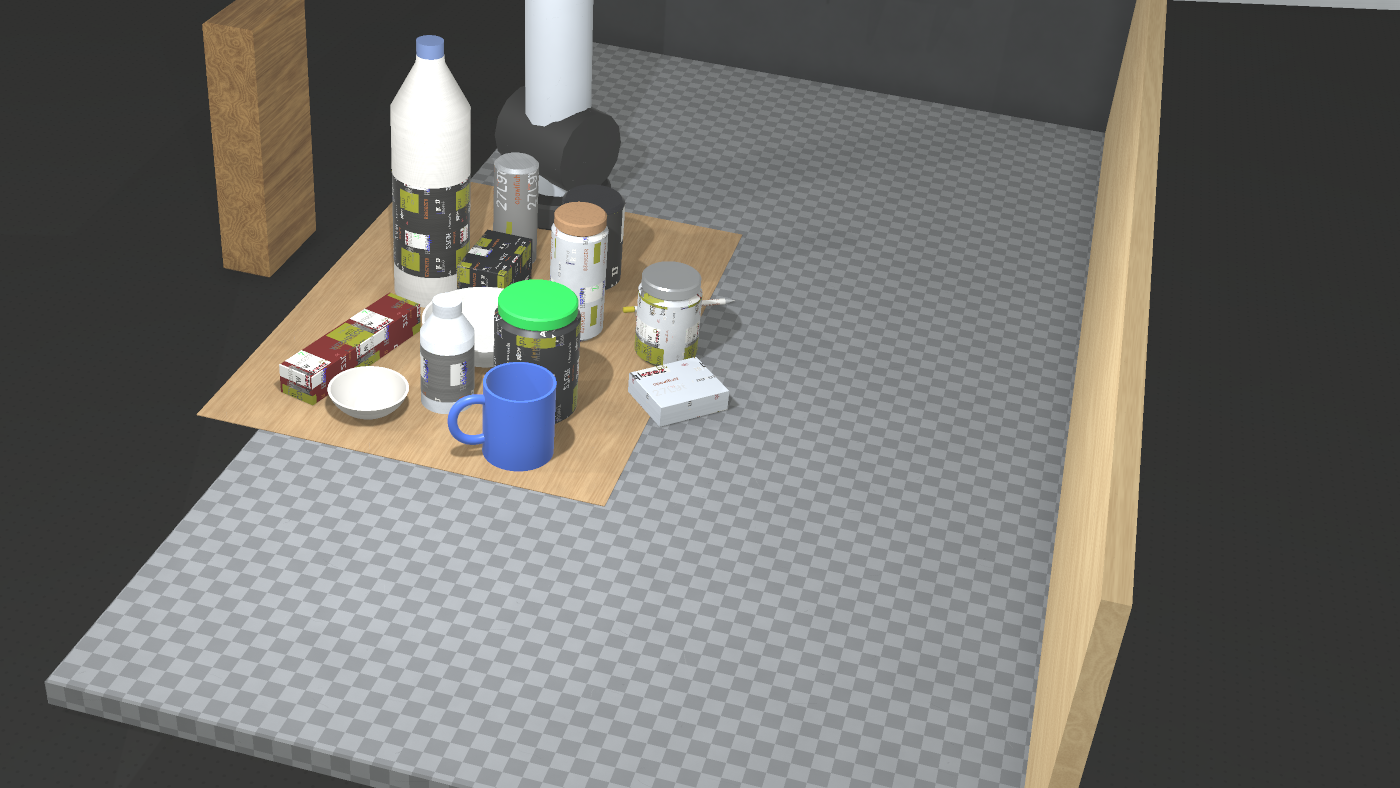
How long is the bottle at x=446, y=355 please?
0.13 metres

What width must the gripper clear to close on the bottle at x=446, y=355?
0.06 metres

